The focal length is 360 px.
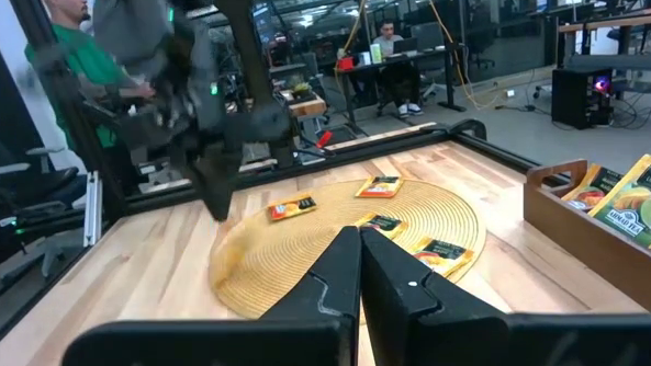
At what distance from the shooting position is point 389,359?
73 mm

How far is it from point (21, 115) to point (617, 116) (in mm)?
5024

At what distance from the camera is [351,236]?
98 millimetres

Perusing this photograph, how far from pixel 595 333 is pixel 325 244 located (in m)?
0.449

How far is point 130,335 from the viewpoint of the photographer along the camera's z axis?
35 mm

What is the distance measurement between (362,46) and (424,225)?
3580mm

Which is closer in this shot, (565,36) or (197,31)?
(197,31)

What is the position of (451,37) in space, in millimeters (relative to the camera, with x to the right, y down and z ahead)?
(1477, -1700, 4140)

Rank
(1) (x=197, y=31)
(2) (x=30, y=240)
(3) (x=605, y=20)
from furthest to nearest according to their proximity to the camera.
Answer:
(3) (x=605, y=20) > (2) (x=30, y=240) > (1) (x=197, y=31)

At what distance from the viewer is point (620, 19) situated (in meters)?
2.657

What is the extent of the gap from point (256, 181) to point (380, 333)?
27.80 inches

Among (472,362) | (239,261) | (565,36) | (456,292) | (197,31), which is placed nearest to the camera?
(472,362)

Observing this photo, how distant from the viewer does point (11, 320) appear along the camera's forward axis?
454 mm

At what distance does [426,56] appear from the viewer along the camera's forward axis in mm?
3672

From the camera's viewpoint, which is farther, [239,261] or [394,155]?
[394,155]

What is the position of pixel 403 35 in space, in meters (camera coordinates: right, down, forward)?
(0.827, -1.563, 3.763)

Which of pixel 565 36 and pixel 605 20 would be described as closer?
pixel 605 20

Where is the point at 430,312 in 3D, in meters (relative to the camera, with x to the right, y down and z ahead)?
(0.017, 0.021, 0.058)

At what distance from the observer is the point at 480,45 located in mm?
4299

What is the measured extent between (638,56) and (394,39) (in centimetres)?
196.4

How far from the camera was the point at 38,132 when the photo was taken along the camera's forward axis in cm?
311.6

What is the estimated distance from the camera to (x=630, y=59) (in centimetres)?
257.5

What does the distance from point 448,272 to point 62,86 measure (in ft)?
2.368
